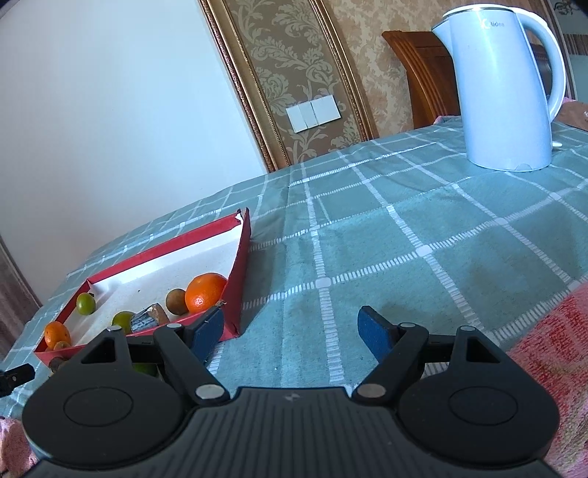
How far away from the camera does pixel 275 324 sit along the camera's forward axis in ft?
0.67

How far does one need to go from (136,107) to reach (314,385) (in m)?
0.98

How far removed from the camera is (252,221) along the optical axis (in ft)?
1.35

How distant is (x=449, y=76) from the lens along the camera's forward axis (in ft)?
2.72

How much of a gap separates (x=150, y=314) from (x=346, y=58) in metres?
0.96

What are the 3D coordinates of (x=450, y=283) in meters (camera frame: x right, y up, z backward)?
(0.113, -0.027, -0.171)

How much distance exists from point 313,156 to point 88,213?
85.2cm

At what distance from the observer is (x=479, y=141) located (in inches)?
11.46

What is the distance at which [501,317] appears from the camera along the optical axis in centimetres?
12.7

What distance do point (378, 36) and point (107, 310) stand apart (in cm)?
120.3

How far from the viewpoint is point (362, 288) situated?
0.670 feet

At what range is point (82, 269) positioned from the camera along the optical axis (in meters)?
0.59

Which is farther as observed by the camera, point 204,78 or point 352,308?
point 204,78

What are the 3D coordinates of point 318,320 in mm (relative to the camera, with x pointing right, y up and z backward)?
(19, -53, -190)

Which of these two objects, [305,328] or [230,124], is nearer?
[305,328]

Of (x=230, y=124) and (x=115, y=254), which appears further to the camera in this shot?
(x=230, y=124)

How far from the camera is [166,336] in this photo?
0.266 feet

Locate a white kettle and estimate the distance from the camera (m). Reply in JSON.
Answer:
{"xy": [503, 91], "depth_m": 0.224}
